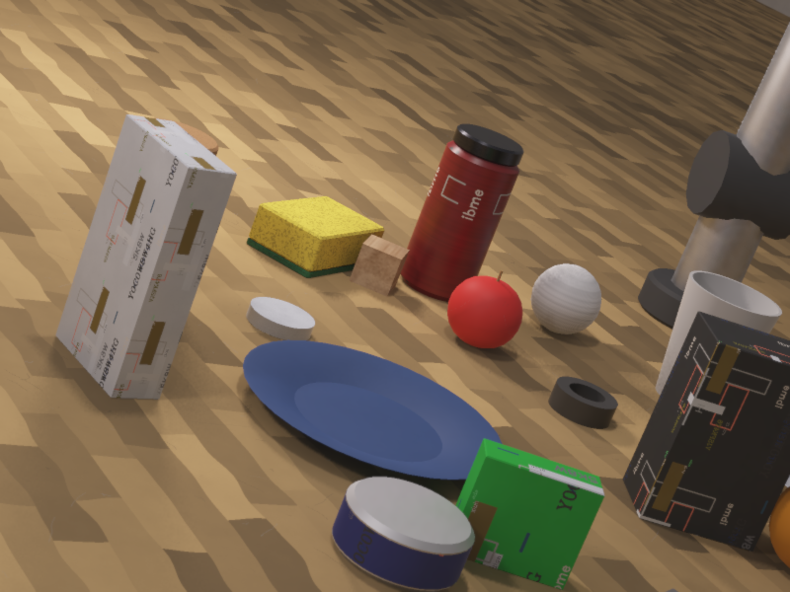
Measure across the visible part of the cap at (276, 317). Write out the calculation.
Real size ~ 5.3 cm
Edges: (249, 308), (312, 330)
Apparent size = sqrt((312 - 249)**2 + (330 - 308)**2) = 67 px
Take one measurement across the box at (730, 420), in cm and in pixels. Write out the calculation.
Real size ~ 15.9 cm
Edges: (682, 530), (769, 335)
Apparent size = sqrt((769 - 682)**2 + (530 - 335)**2) = 214 px
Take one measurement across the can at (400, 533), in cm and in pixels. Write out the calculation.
Real size ~ 8.2 cm
Edges: (340, 509), (465, 560)
Apparent size = sqrt((465 - 340)**2 + (560 - 509)**2) = 135 px
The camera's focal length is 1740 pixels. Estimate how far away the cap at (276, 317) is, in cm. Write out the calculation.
Depth = focal length * real size / apparent size = 1740 * 5.3 / 67 = 137.6 cm
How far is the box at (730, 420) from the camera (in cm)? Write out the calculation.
Depth = focal length * real size / apparent size = 1740 * 15.9 / 214 = 129.3 cm
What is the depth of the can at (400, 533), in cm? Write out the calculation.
Depth = focal length * real size / apparent size = 1740 * 8.2 / 135 = 105.7 cm
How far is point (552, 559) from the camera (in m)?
1.122
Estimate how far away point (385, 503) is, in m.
1.072
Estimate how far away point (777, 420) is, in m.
1.264
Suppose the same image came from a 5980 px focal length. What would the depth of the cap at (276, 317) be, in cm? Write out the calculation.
Depth = focal length * real size / apparent size = 5980 * 5.3 / 67 = 473.0 cm
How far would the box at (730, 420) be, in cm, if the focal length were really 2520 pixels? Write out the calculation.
Depth = focal length * real size / apparent size = 2520 * 15.9 / 214 = 187.2 cm
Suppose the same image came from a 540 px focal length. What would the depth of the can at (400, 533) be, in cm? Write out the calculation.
Depth = focal length * real size / apparent size = 540 * 8.2 / 135 = 32.8 cm
